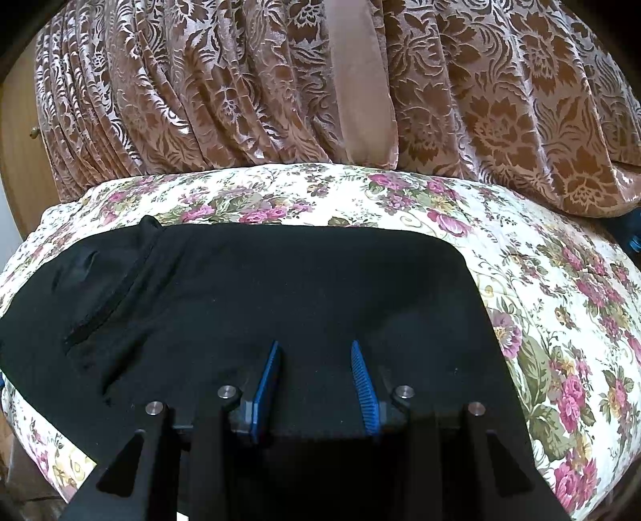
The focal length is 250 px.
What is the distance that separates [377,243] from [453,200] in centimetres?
27.9

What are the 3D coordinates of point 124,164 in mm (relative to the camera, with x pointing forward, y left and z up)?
(495, 551, 331)

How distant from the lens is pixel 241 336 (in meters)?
0.132

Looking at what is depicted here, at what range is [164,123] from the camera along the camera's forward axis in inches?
15.83

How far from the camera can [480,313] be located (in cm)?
13.9

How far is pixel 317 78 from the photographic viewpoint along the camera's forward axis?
38.5 centimetres

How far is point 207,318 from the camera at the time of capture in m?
0.140

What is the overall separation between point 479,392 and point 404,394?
0.229 feet

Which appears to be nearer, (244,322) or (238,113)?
(244,322)

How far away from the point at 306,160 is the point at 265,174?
123 mm

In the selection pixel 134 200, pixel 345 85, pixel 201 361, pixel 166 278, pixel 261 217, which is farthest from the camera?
pixel 134 200

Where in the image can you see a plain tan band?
(361, 80)

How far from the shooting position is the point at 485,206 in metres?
0.340

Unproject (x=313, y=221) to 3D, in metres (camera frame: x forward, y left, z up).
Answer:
(0.288, 0.002, 0.069)

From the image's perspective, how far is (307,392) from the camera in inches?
4.25

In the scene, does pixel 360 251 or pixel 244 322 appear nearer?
pixel 244 322

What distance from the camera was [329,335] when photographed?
0.433 ft

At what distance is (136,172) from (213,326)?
2.270 ft
